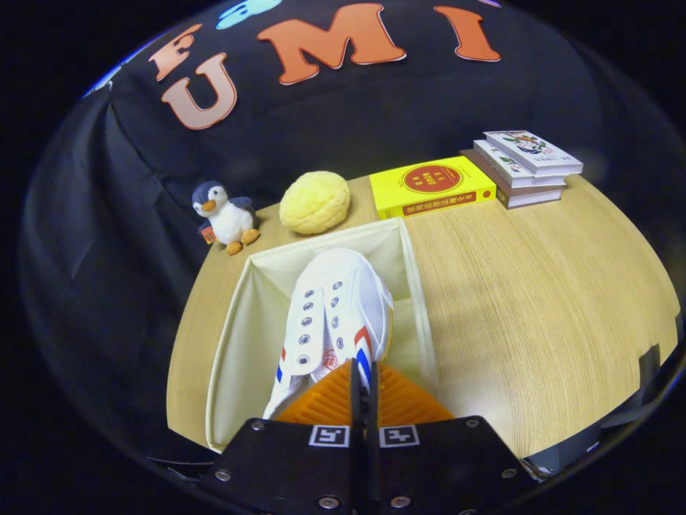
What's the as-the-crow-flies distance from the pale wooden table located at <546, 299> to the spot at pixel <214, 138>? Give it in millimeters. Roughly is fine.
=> 1003 mm
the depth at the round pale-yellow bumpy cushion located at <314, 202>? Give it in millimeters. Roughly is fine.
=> 470 mm
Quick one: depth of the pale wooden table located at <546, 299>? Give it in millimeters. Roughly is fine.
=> 249 mm
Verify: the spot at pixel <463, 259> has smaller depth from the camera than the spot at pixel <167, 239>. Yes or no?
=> Yes
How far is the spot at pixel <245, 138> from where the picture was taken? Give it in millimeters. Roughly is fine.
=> 654 mm
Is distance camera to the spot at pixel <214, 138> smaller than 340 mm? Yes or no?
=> No
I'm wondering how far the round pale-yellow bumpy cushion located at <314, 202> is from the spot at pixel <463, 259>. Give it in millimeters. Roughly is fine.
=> 306 mm
